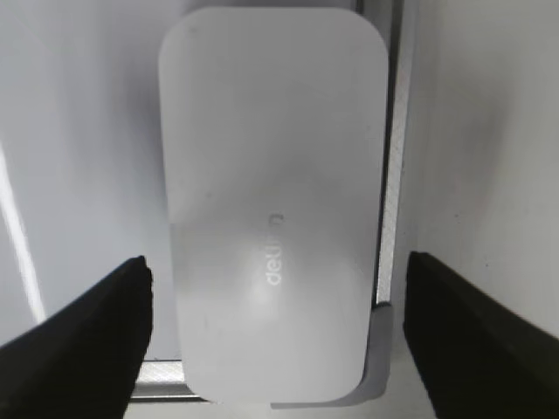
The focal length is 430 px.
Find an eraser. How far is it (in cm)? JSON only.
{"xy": [275, 175], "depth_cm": 12.5}
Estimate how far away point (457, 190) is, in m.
0.17
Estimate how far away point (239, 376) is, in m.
0.14
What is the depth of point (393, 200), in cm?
17.0
